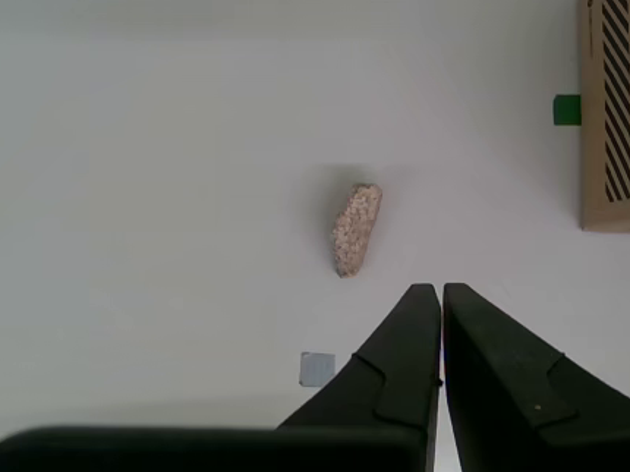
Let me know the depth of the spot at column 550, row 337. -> about 16.7 in
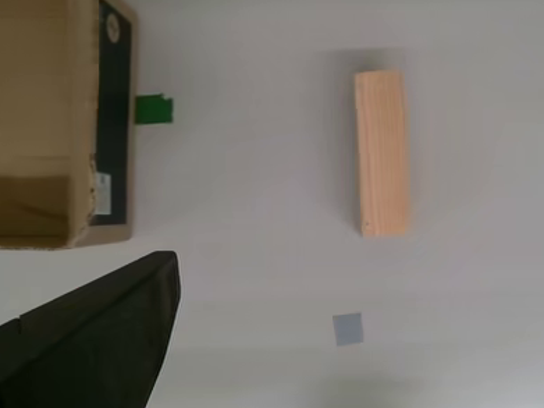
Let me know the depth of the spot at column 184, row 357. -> about 18.8 in
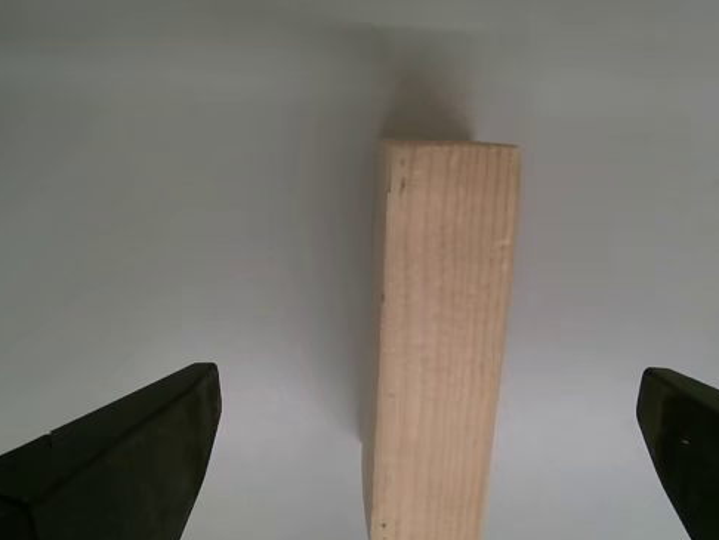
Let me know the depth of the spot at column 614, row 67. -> about 8.1 in
